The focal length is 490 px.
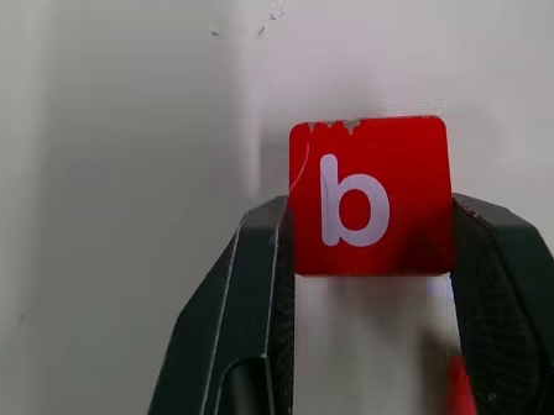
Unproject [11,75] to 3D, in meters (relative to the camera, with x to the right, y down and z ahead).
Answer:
(-0.079, -0.039, 0.144)

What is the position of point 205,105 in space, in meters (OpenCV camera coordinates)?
(-0.020, -0.029, 0.136)

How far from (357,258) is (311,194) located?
0.052 ft

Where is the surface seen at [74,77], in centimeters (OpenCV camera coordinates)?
(-6.0, -3.9, 14.2)

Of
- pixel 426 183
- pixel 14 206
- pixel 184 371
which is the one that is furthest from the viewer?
pixel 14 206

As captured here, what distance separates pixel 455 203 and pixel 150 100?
8.8 cm

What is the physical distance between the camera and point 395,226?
0.10m

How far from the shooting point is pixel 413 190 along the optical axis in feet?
0.32

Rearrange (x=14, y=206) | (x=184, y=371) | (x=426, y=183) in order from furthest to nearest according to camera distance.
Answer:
(x=14, y=206), (x=426, y=183), (x=184, y=371)

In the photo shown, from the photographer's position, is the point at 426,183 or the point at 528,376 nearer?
the point at 528,376

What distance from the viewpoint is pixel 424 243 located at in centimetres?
9.4

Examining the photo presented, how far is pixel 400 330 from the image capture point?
0.371ft

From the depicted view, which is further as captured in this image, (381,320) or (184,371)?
(381,320)

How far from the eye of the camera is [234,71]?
0.14 m

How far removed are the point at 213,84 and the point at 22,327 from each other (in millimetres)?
80

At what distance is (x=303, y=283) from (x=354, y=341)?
0.68 inches

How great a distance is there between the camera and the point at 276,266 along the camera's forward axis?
2.86 inches

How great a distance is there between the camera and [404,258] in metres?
0.09

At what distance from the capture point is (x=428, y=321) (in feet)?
0.37

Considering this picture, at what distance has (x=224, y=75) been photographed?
139 millimetres

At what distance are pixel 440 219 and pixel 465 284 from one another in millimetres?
14

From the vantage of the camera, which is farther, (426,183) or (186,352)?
(426,183)

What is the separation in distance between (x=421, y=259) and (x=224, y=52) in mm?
85
